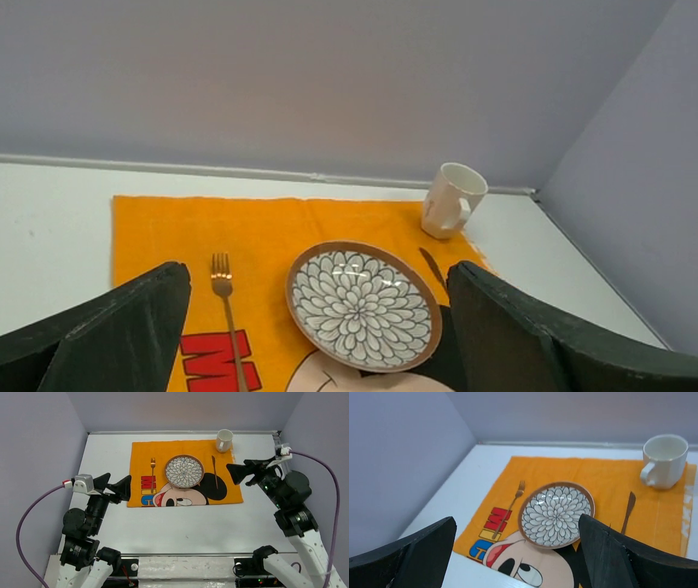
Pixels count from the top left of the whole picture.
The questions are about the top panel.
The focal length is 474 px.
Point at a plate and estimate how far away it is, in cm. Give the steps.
Location: (362, 307)
Endpoints: (290, 271), (438, 344)
Apparent size = √((438 − 290)² + (344 − 271)²) = 165 px
Actual size ≈ 20.3 cm
Depth = focal length × actual size / apparent size = 474 × 20.3 / 165 = 58.3 cm
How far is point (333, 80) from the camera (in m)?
0.736
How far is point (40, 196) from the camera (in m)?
0.604
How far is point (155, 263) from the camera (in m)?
0.572
